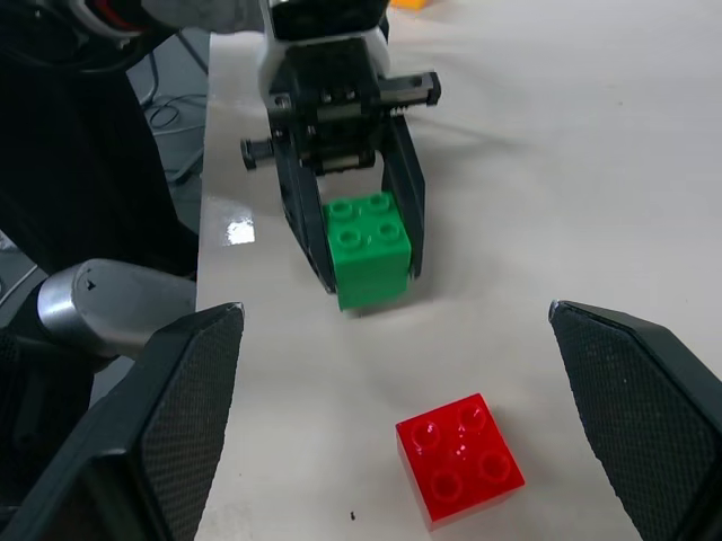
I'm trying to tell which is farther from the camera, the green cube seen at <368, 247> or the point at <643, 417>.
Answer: the green cube seen at <368, 247>
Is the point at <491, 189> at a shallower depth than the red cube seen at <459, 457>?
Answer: no
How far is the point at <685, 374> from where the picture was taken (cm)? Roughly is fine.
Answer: about 7 centimetres
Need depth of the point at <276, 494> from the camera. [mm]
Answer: about 163 millimetres
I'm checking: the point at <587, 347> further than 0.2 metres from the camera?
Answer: no
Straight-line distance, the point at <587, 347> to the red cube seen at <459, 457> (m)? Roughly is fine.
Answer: about 0.06 metres
